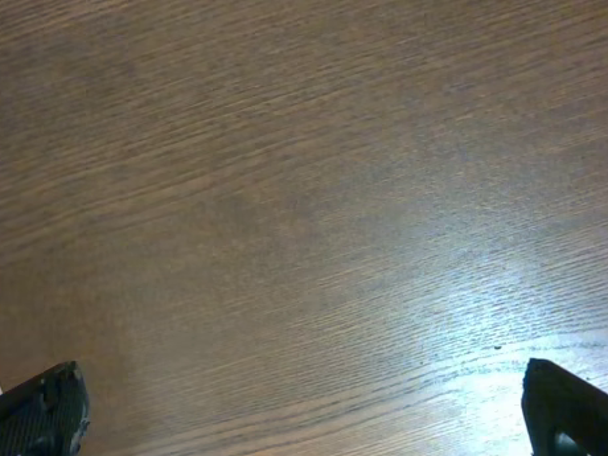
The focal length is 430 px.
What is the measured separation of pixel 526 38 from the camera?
22.8 cm

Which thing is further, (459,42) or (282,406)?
(282,406)

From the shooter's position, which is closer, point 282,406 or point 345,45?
point 345,45

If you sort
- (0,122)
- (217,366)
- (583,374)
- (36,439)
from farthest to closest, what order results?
(583,374) → (217,366) → (0,122) → (36,439)

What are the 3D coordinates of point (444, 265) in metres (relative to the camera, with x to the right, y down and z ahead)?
(0.083, 0.022, 0.255)

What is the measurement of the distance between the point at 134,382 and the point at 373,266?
0.526 feet

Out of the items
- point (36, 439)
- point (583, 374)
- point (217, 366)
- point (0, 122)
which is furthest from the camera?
point (583, 374)

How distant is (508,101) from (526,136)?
0.023 m

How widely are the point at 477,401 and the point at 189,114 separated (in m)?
0.250

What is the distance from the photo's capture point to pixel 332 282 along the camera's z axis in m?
0.252

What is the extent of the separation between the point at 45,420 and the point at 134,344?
0.183 meters

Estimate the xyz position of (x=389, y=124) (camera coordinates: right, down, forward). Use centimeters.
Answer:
(4.6, -5.6, 23.3)

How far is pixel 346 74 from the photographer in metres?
0.225

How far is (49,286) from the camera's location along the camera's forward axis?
0.782 feet

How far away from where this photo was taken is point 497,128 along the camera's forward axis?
0.782 feet

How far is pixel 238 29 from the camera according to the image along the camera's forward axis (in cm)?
21.5

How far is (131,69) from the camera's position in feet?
0.706

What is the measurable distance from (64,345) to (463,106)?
0.265m

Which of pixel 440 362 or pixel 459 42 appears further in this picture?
pixel 440 362

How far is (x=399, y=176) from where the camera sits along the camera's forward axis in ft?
0.788

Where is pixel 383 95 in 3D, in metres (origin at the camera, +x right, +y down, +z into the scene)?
(0.042, -0.070, 0.229)

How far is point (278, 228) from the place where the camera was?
0.241m

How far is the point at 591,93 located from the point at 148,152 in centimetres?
24.4
